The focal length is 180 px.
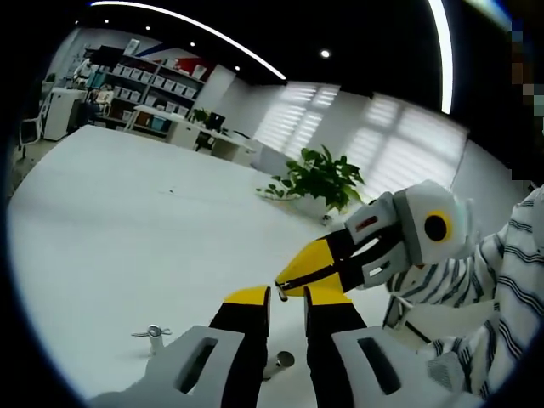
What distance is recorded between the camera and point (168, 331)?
106 millimetres

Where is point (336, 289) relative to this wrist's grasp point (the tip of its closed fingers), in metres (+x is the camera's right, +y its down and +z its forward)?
(0.038, 0.006, 0.013)

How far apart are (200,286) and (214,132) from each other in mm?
3226

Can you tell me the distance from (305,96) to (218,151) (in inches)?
85.81

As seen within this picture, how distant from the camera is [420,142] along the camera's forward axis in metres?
1.873

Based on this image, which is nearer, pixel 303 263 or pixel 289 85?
pixel 303 263

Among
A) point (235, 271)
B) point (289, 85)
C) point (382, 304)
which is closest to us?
point (235, 271)

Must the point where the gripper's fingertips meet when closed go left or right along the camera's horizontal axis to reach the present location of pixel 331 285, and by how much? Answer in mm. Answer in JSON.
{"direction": "right", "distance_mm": 34}

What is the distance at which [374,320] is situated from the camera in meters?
0.349

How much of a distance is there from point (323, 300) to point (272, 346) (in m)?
0.186

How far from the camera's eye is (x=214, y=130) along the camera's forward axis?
10.549ft

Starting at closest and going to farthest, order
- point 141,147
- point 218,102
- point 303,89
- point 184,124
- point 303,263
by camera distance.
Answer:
1. point 303,263
2. point 141,147
3. point 184,124
4. point 303,89
5. point 218,102

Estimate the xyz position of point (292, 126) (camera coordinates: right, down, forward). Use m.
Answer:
(0.177, -1.663, 3.395)

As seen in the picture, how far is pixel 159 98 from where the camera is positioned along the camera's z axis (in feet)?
10.218

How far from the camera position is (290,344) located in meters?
0.214

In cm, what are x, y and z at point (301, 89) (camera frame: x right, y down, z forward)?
(38.7, -266.8, 341.8)

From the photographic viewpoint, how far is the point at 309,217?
91.9 cm

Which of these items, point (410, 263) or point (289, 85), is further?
point (289, 85)

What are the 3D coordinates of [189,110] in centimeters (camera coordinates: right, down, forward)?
(-255.4, -263.9, 388.6)

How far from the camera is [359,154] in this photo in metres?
2.468

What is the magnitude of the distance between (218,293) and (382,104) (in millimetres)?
3191

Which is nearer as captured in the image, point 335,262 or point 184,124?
point 335,262

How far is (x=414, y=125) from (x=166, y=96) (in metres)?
5.365

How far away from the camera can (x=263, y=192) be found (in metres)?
0.891

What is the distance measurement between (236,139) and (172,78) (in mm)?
2736

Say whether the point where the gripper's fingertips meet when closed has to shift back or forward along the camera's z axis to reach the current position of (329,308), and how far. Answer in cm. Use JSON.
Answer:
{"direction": "back", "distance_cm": 3.7}

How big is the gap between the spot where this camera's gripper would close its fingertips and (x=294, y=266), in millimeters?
21
